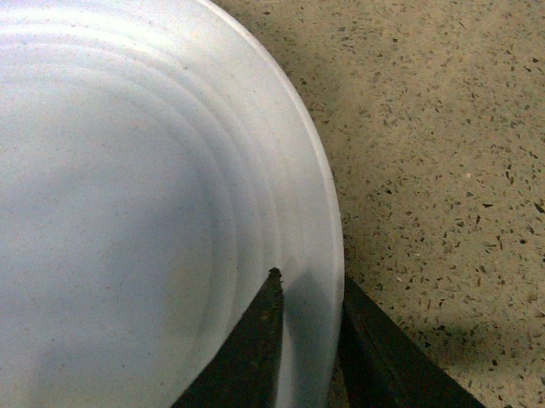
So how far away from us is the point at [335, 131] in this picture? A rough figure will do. roughly 0.13 m
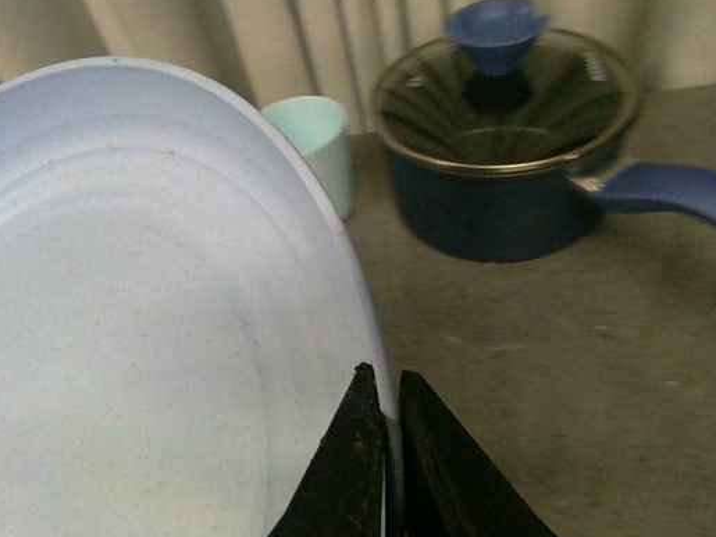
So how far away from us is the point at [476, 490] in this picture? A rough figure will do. roughly 0.07 m
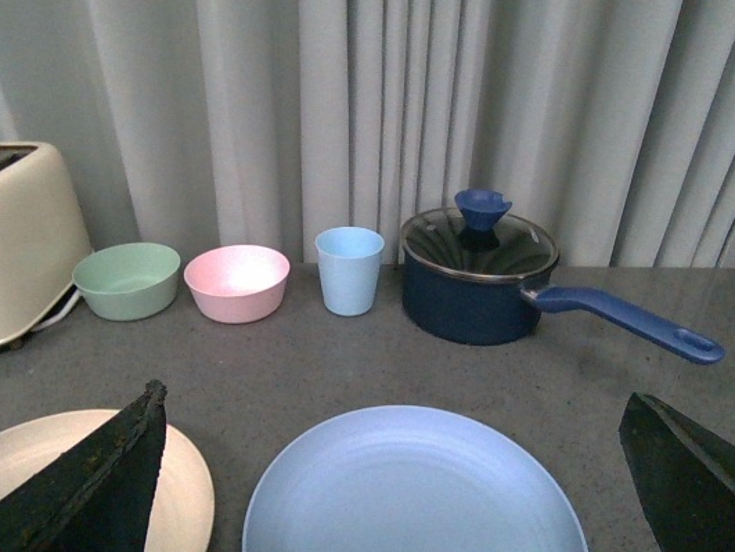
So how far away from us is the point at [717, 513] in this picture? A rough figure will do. roughly 0.08 m
